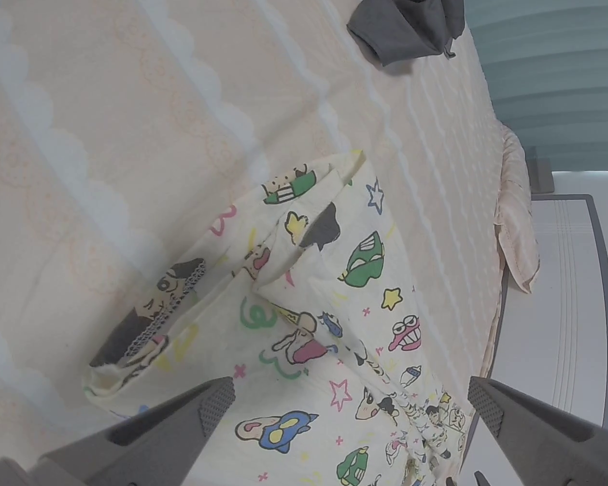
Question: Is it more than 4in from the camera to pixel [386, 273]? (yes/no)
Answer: Yes

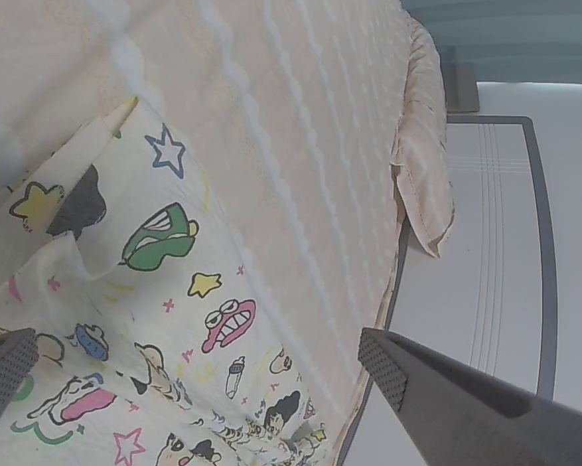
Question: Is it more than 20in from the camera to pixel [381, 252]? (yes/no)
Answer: Yes

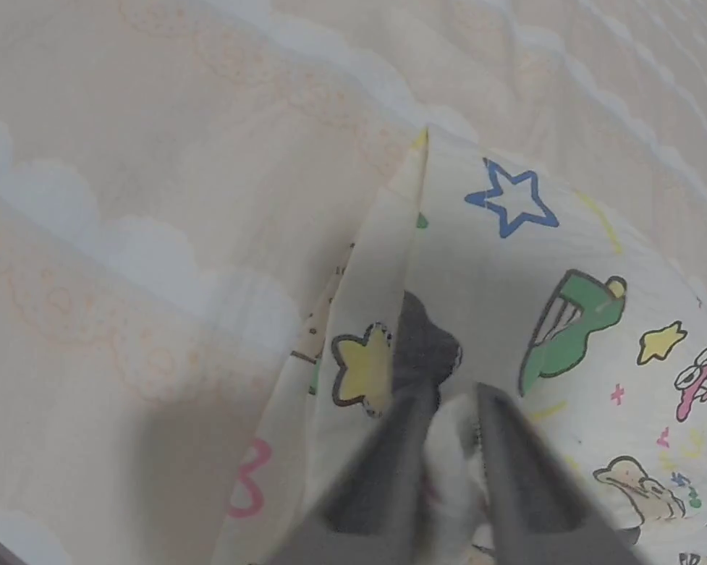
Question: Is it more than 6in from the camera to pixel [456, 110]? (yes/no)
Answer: No

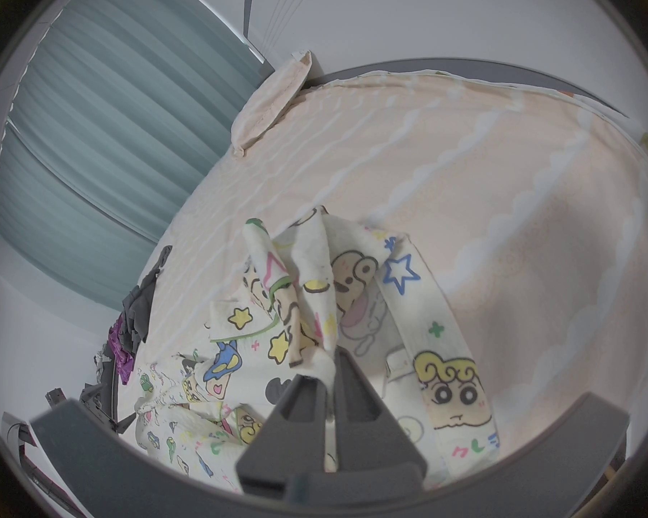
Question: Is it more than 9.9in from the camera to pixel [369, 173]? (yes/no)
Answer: No

